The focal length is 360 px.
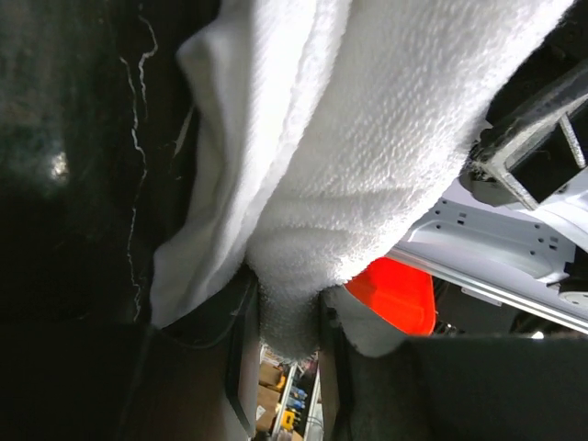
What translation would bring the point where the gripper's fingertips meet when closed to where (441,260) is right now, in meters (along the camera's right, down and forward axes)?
(0.391, 0.078, 0.801)

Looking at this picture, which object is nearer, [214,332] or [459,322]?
[214,332]

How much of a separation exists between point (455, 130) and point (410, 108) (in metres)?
0.01

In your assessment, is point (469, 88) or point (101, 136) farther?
point (469, 88)

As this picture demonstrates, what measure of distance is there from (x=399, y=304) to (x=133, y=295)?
84.4cm

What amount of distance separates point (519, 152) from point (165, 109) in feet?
0.31

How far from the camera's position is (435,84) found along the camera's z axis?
0.244 feet

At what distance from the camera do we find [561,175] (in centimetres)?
13.0

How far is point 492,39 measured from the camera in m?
0.07

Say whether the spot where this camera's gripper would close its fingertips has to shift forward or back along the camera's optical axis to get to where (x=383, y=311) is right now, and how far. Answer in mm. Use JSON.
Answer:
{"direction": "forward", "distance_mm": 725}

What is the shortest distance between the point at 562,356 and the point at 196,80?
0.07m

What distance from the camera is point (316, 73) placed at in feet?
0.25

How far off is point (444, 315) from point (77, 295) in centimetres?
115.0

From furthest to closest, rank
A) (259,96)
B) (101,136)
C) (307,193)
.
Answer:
(307,193) > (259,96) > (101,136)

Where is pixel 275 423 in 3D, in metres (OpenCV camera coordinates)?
(-0.166, 1.638, 2.922)

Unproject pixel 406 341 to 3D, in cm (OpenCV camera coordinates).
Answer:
(1.0, 1.1, 3.3)

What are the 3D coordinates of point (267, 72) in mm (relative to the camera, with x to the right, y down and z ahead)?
(-5, -30, 71)

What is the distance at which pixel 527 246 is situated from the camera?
42.3 centimetres

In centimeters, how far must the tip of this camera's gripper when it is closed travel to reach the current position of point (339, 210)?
5.6

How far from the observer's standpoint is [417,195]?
0.10 m

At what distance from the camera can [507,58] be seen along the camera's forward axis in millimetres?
70

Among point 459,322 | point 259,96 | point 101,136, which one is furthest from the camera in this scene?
point 459,322

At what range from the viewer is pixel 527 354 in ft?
0.11

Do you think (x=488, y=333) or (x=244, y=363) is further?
(x=488, y=333)

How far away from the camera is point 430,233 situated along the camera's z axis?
0.46 meters

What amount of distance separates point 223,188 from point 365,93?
0.04 metres

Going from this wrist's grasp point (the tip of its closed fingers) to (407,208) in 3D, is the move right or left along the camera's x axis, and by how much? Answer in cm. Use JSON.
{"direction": "right", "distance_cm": 3.2}
